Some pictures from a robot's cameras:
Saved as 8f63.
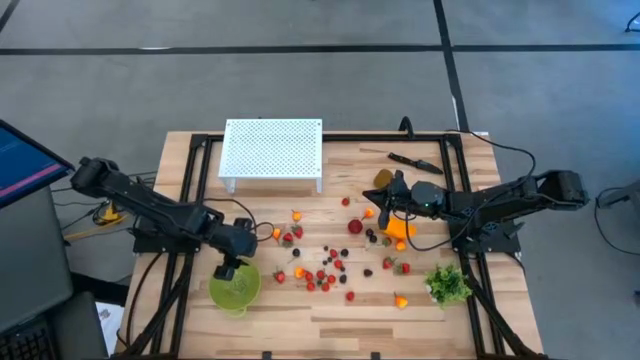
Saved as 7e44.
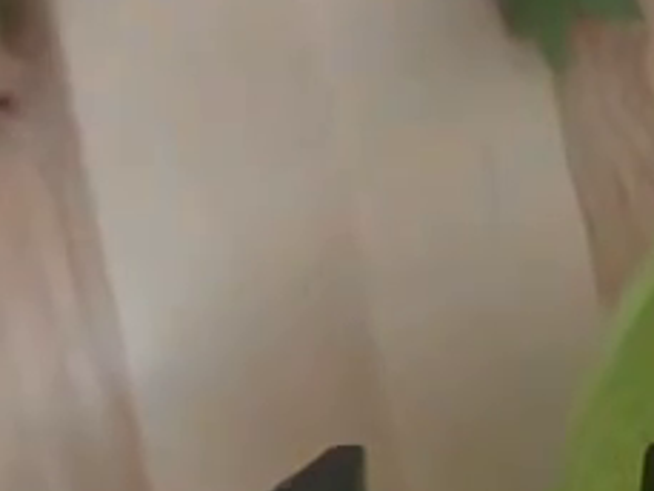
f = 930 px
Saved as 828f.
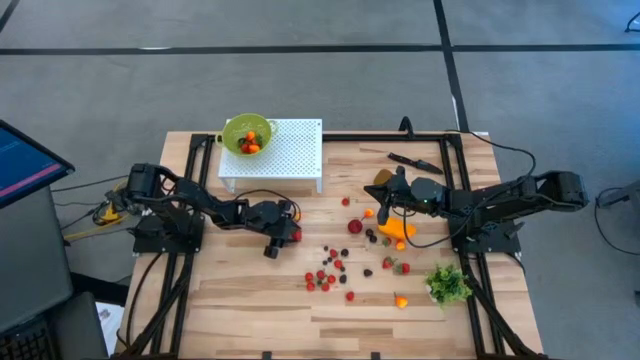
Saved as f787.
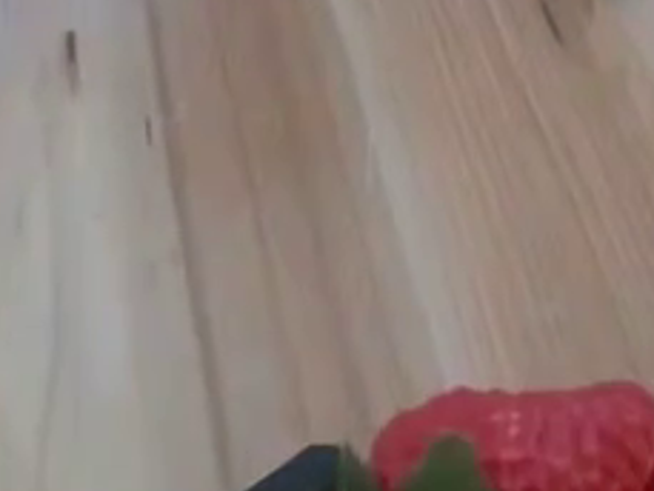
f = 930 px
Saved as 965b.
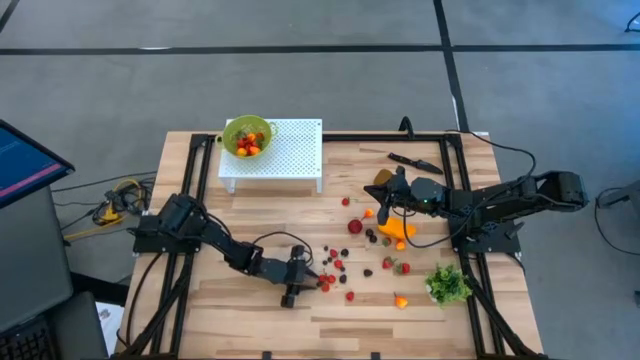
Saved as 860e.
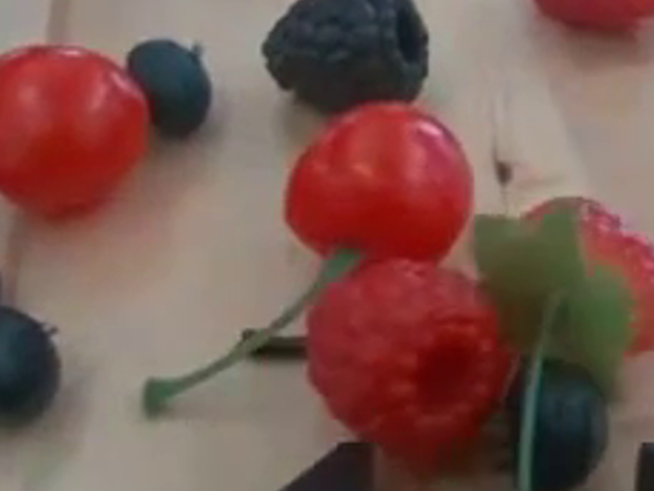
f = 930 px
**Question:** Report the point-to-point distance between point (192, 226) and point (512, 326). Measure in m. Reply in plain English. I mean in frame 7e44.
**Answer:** Estimated: 0.060 metres.

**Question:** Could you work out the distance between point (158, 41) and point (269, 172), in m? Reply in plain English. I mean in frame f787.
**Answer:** About 0.042 metres apart.

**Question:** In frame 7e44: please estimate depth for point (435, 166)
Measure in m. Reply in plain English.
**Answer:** It's about 0.170 metres away.

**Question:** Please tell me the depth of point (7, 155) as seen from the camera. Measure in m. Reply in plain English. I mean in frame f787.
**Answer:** Point (7, 155) sits about 0.174 metres away.

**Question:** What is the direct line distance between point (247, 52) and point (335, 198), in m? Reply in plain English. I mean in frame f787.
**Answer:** About 0.038 metres, straight-line.

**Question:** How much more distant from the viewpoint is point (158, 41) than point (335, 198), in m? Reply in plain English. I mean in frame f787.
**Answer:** Looks like 0.033 metres.

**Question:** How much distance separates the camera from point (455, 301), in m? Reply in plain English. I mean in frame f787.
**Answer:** Somewhere near 0.128 metres.

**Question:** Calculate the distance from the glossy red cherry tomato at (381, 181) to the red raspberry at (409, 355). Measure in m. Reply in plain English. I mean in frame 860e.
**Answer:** Looks like 0.028 metres.

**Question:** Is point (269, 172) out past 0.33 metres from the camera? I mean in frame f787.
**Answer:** no

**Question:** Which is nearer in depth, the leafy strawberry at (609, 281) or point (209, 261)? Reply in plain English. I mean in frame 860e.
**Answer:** The leafy strawberry at (609, 281) is nearer.

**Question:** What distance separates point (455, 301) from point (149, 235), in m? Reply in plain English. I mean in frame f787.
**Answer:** About 0.053 metres, straight-line.

